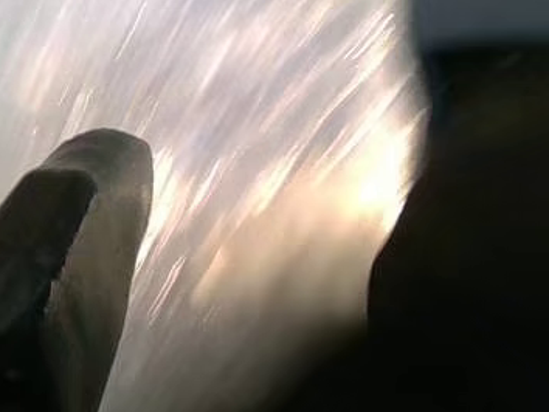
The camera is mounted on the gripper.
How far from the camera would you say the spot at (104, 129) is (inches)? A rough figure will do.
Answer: 4
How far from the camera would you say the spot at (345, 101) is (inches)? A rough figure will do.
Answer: 5
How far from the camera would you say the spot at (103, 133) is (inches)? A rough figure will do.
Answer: 4
